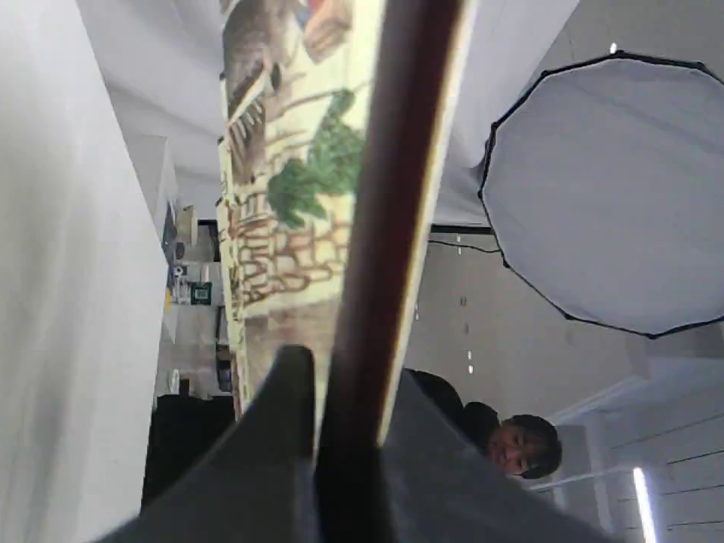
Is distance camera to pixel (720, 375) smaller than 9 m? Yes or no?

Yes.

Compute the depth of pixel (719, 340) in camera coordinates. In meters, please.

It's about 3.75 m away.

Pixel (7, 467) or pixel (81, 239): which one is nearer the camera?

Pixel (7, 467) sits closer.

whether pixel (642, 351) is farther from the viewer than pixel (624, 210)
Yes or no?

Yes.

Please tell me the depth of pixel (492, 47) as seen from the camera. In meters, please.

I'd estimate 1.74 m.

What is the direct line distance between pixel (719, 340) and pixel (492, 47), in meters?

I'd say 2.69 m.

